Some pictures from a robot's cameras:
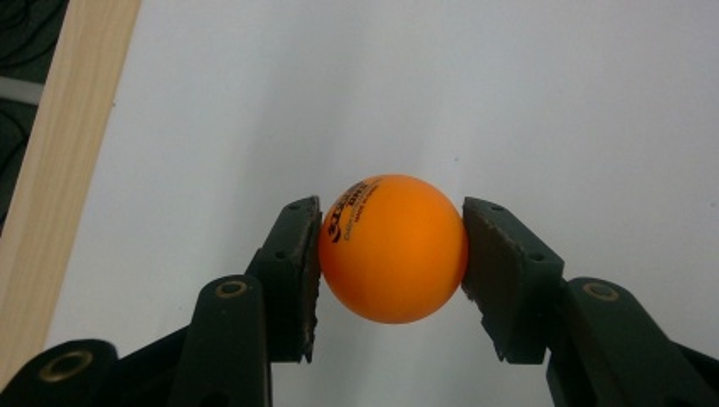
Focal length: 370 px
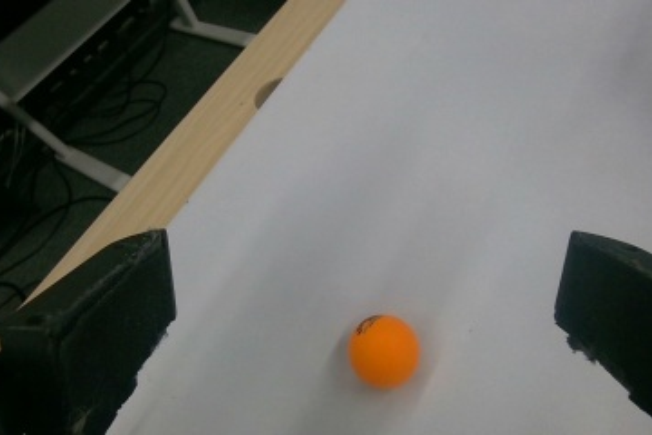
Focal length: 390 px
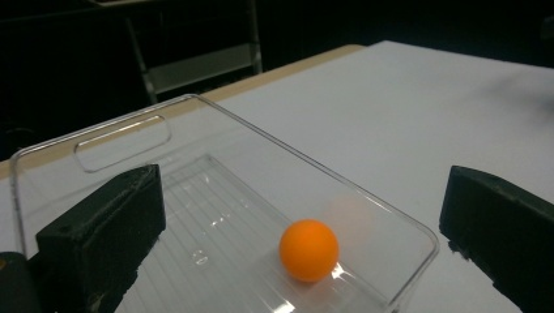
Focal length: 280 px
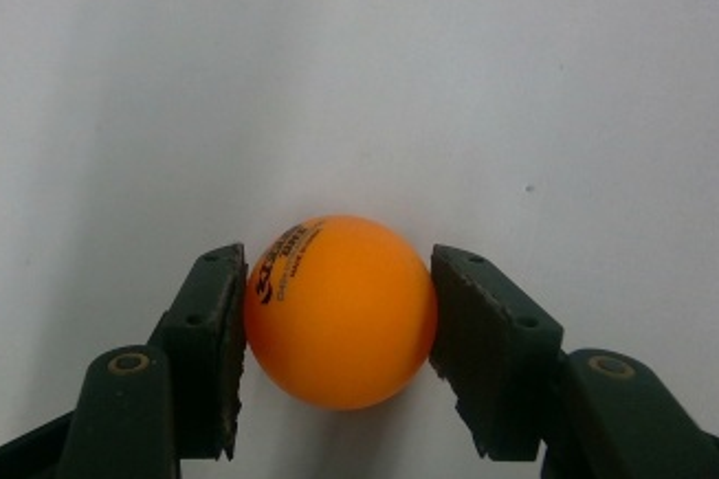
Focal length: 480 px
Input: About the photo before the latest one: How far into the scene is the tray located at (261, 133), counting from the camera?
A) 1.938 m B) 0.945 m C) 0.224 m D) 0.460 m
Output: C
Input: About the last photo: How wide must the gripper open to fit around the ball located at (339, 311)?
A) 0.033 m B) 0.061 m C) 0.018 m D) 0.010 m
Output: A
